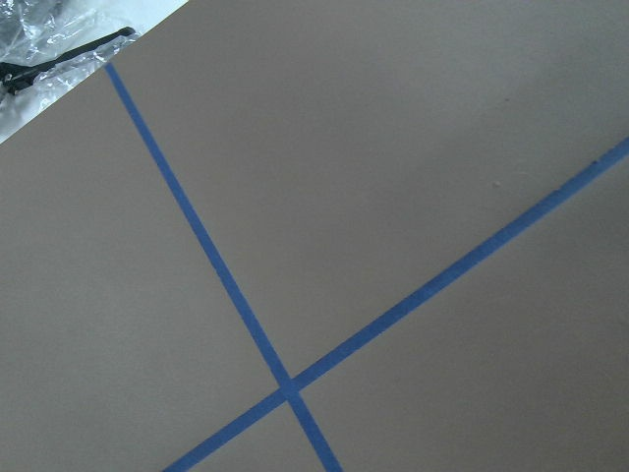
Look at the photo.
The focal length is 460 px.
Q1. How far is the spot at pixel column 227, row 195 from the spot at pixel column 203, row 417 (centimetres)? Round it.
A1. Around 18 cm.

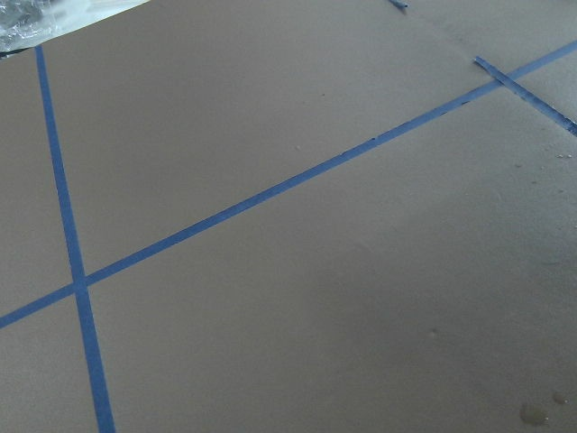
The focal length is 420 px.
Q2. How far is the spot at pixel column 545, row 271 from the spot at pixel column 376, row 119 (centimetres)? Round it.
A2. Around 18 cm.

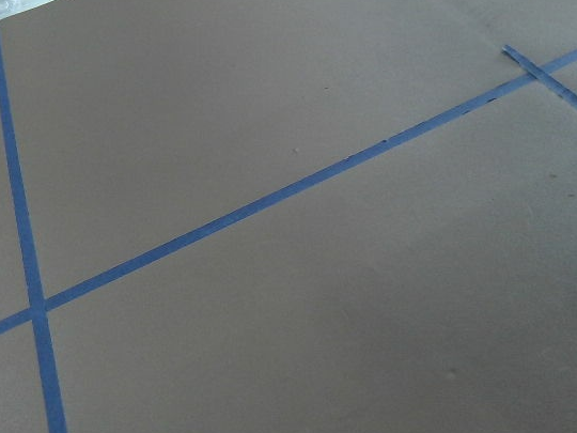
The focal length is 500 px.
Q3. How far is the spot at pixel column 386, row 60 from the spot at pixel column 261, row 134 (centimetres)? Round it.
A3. Around 13 cm.

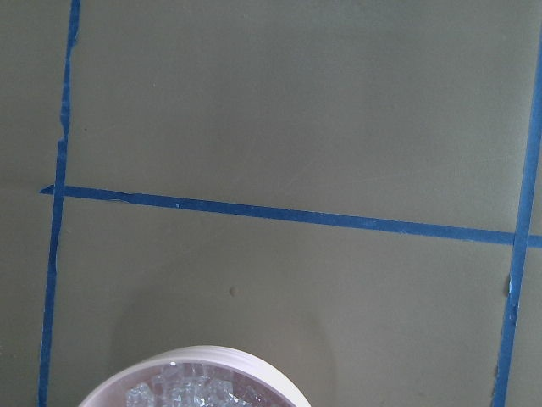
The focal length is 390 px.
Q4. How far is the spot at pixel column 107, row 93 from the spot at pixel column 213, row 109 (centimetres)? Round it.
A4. Around 10 cm.

